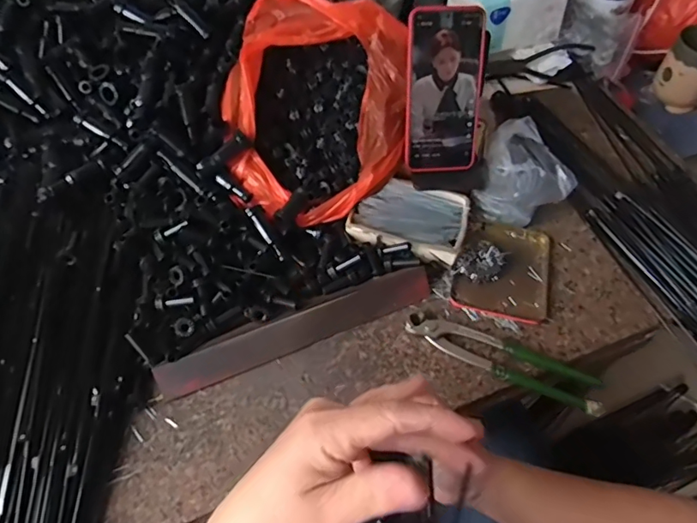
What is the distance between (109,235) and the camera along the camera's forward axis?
1.683 ft

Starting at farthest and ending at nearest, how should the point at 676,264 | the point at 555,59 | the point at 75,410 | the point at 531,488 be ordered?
the point at 555,59
the point at 676,264
the point at 75,410
the point at 531,488

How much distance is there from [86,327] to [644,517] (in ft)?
1.617

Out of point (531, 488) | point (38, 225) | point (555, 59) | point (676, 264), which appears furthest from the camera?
point (555, 59)

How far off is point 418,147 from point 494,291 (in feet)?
0.583

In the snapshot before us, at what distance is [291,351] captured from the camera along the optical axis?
0.509 metres

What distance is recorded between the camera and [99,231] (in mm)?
520

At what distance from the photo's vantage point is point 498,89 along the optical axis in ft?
2.387

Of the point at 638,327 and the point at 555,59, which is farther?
the point at 555,59

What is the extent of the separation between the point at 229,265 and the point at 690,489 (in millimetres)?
1223

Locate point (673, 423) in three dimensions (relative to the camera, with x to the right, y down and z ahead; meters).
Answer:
(0.791, 0.393, 1.233)

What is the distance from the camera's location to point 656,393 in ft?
4.156

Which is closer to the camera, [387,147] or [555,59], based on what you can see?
[387,147]

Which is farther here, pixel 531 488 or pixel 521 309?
pixel 521 309

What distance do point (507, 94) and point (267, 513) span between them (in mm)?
660

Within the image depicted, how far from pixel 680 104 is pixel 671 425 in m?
0.824

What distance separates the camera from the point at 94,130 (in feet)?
1.838

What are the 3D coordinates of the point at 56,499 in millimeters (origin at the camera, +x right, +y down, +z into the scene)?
(-234, 191, 406)

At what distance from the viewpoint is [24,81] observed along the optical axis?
0.592m

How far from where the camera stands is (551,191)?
1.897ft

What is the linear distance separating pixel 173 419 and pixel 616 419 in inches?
46.04

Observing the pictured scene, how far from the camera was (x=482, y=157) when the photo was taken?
607 millimetres

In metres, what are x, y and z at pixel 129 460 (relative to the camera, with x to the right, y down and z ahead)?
(-0.194, 0.177, 0.450)
